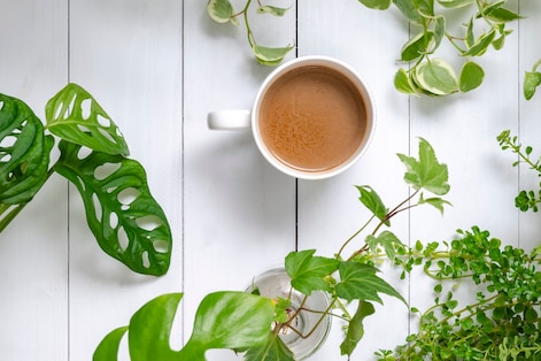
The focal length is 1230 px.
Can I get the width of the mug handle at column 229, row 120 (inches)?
Approximately 0.5 inches
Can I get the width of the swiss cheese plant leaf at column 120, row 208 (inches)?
Approximately 2.1 inches
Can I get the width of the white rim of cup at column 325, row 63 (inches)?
Approximately 3.5 inches
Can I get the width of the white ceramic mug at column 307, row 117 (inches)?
Approximately 3.5 inches
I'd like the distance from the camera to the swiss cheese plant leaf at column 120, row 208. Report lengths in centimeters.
Approximately 88.6 centimeters
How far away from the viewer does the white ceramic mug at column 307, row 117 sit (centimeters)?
Approximately 89.7 centimeters
